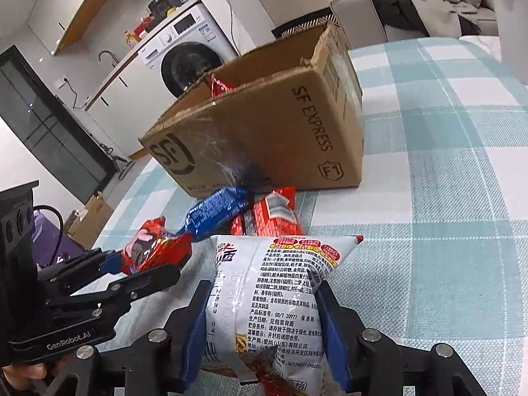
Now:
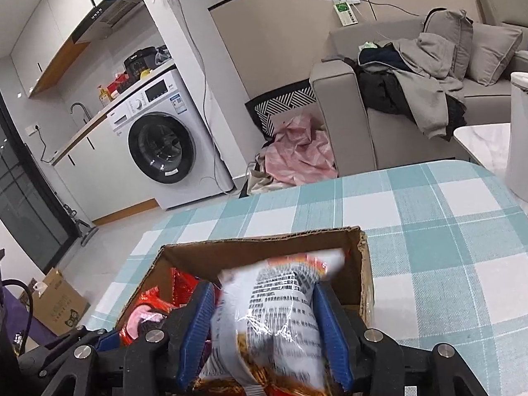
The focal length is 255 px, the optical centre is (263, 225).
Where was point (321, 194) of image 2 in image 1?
hidden
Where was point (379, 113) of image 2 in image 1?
[395, 29]
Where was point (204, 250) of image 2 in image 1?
[236, 65]
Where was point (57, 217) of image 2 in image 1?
[94, 157]
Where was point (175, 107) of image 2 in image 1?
[204, 35]
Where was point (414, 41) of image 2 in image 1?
out of view
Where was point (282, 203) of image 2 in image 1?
hidden
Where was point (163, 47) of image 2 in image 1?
out of view
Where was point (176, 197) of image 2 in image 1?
hidden
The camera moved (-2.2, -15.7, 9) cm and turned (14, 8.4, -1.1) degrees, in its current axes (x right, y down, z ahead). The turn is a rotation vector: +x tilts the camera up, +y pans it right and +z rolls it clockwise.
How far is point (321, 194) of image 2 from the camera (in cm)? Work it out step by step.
Match in image 1: hidden, so can't triangulate
Depth by eye ≈ 40.5 cm
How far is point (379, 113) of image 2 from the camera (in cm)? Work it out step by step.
Match in image 1: (395, 29)
Lens distortion: too large to triangulate
Depth by eye ≈ 91.2 cm
